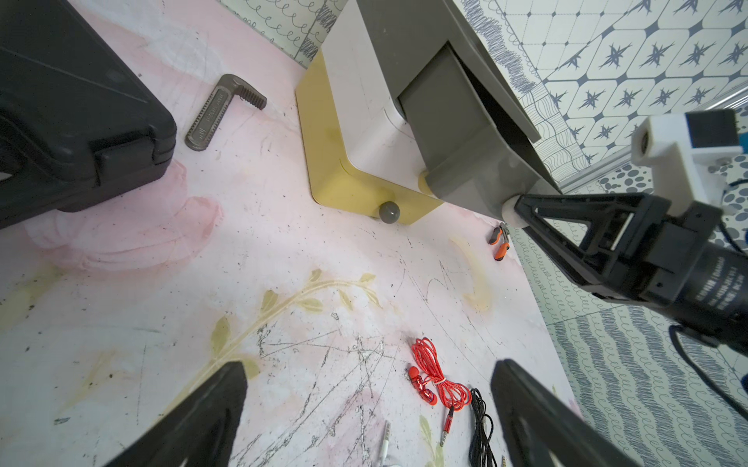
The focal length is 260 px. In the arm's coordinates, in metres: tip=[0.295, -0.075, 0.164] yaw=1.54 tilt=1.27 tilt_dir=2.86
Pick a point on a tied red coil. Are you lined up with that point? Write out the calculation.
Tied red coil: pixel (456, 396)
Going straight down, the gripper lands at: (236, 421)
Error right in the picture: about 0.268 m
Error up in the picture: about 0.044 m
Picture right, in the arm's axes = (cos(yaw), sin(yaw)) = (cos(1.54), sin(1.54)) = (0.031, 1.000)
Picture up, in the arm's axes = (-sin(yaw), cos(yaw)) = (-1.000, 0.031)
Move = error right * picture right + error up * picture up = 0.268 * (0.031, 1.000) + 0.044 * (-1.000, 0.031) = (-0.036, 0.269) m
New position = tip + move = (0.295, -0.075) + (-0.036, 0.269) = (0.259, 0.194) m
Length of the move = sqrt((-0.036)^2 + 0.269^2) = 0.271 m
Lined up (within 0.02 m)? 0.271 >= 0.02, so no
